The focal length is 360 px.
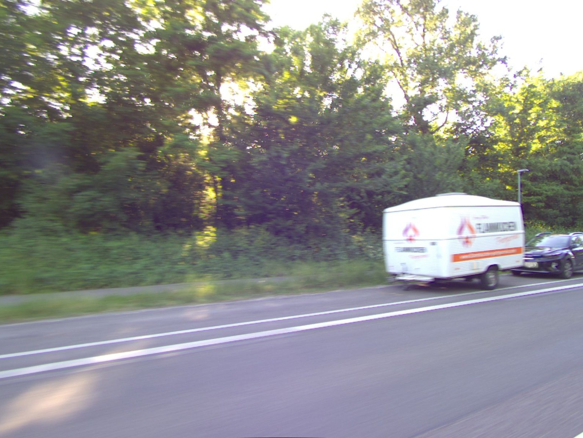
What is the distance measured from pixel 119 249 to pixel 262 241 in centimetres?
529

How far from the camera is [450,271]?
8.86 metres

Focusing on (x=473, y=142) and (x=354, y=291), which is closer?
(x=354, y=291)

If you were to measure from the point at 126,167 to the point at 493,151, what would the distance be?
1120 inches

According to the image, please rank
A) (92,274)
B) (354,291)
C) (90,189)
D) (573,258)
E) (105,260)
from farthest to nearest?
(573,258), (90,189), (105,260), (92,274), (354,291)

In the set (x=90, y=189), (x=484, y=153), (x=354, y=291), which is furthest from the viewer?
(x=484, y=153)

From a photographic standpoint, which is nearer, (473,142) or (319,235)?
(319,235)

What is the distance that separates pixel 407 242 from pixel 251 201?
656 cm

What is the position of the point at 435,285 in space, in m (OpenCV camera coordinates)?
(4.00, 1.78, 10.08)

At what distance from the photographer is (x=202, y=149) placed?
14.3m

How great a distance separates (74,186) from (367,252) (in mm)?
12041

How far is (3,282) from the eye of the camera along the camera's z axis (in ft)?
29.5

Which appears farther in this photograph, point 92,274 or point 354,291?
point 92,274

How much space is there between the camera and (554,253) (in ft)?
40.3

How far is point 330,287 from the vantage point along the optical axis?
964 cm

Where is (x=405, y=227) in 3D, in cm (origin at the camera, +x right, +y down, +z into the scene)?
(304, 22, 963)

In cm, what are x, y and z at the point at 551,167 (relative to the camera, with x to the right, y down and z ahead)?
(2377, -453, 3340)

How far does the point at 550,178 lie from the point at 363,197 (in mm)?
24501

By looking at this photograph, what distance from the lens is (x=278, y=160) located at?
13.6 metres

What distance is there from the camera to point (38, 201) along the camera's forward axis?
11.8 metres

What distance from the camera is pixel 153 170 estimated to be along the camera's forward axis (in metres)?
15.0

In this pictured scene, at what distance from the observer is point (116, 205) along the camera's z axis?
501 inches

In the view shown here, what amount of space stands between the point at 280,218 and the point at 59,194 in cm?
819
